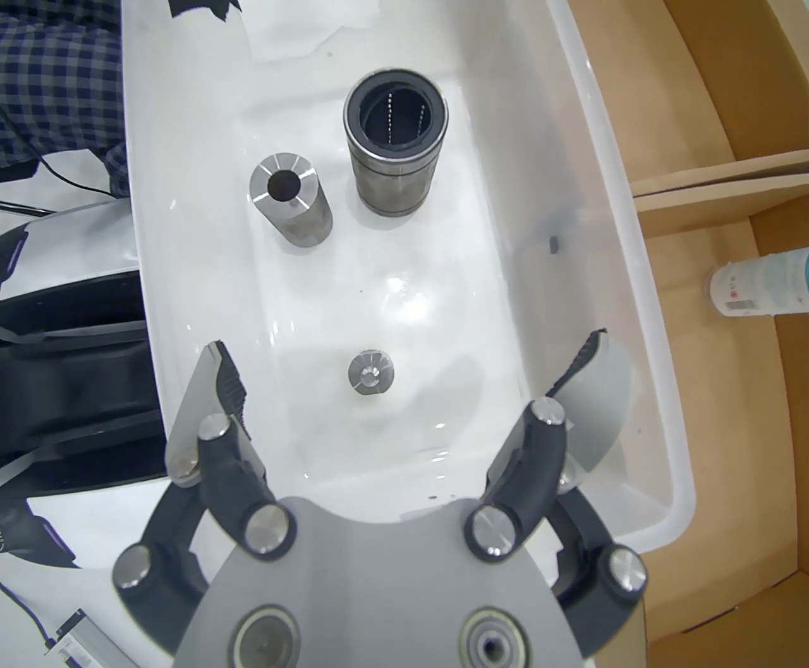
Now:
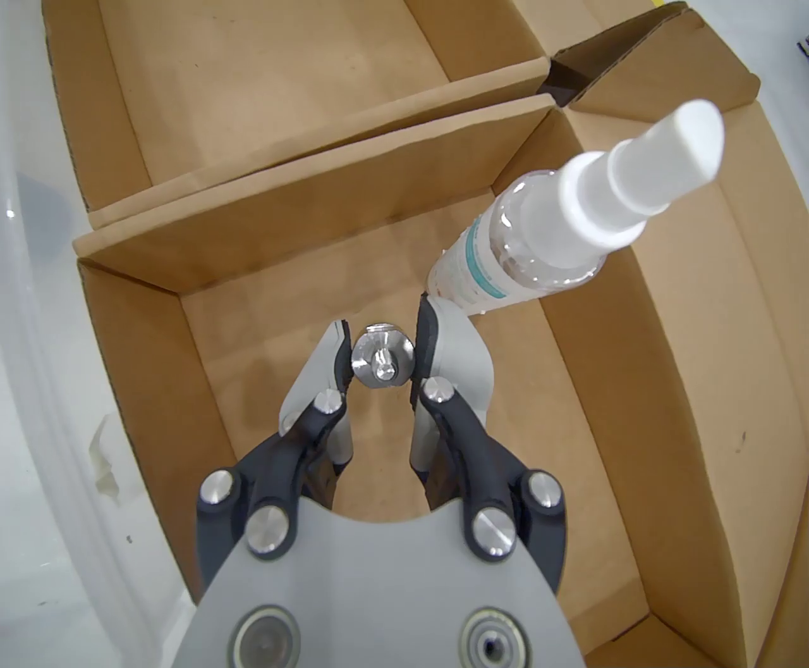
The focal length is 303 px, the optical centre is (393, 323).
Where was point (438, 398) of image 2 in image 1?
moved
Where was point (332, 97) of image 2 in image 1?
[643, 122]
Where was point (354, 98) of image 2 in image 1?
[659, 127]
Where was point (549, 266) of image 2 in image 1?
out of view
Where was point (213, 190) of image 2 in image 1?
[668, 195]
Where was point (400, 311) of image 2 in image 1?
[682, 304]
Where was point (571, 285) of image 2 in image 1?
out of view
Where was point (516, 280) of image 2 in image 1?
out of view
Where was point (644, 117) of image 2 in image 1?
out of view
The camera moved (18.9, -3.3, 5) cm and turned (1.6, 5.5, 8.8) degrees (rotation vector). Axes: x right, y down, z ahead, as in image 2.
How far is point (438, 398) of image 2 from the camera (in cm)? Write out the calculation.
Same point in image 1: it moved, so can't triangulate
Depth by eye ≈ 8.6 cm
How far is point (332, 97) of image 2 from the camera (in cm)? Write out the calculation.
Same point in image 1: (643, 122)
Lens distortion: too large to triangulate
Depth by eye ≈ 18.9 cm
